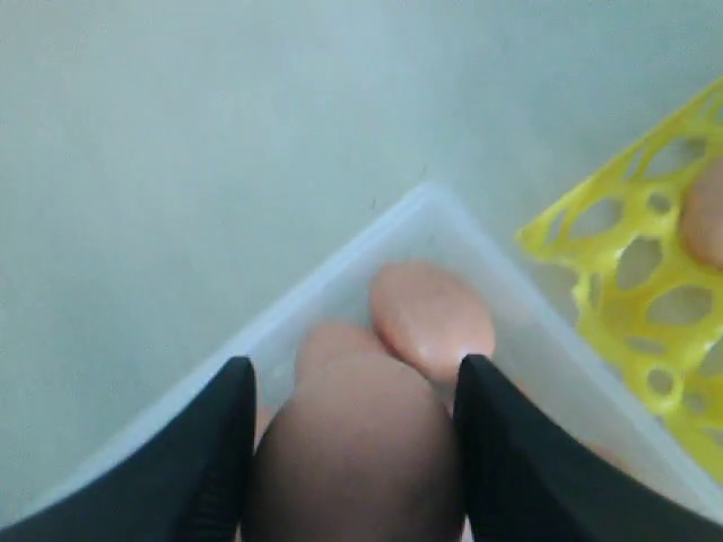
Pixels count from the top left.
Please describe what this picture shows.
A gripper holds a brown egg over a translucent container with more eggs inside, beside a yellow openwork item on a pale surface.

Depth estimate for point (353, 434), please.
~9.4 centimeters.

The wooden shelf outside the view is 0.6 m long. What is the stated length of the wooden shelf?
The wooden shelf is stated to be 0.6 m long.

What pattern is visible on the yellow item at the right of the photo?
Round and oval holes

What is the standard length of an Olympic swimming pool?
An Olympic swimming pool is 50 metres long.

Which one is less deep in the scene, the brown egg at pixel (356, 457) or point (471, 132)?
The brown egg at pixel (356, 457).

Work out whether point (293, 248) or point (313, 498) is the more distant one.
Point (293, 248).

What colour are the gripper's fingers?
Black

